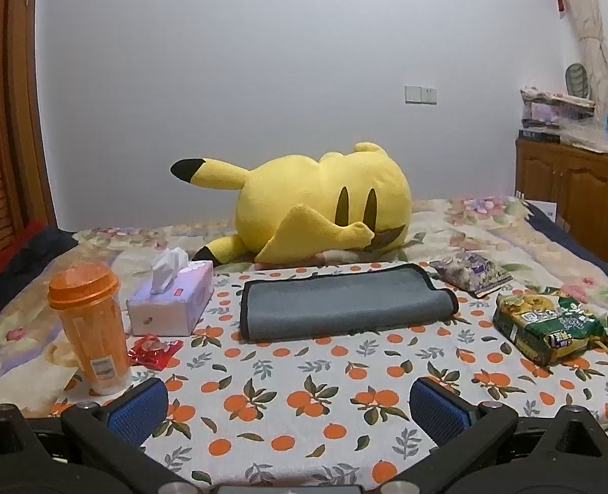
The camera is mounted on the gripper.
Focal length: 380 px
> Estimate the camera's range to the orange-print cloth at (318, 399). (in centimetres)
35.8
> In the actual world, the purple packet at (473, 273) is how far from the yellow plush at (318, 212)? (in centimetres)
33.0
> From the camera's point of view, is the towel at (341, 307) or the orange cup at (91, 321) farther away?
towel
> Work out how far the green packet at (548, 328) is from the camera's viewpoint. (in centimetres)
38.3
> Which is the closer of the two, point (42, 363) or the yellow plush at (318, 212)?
point (42, 363)
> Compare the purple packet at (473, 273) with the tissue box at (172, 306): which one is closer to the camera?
tissue box
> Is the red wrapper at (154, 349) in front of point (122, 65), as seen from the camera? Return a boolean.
true
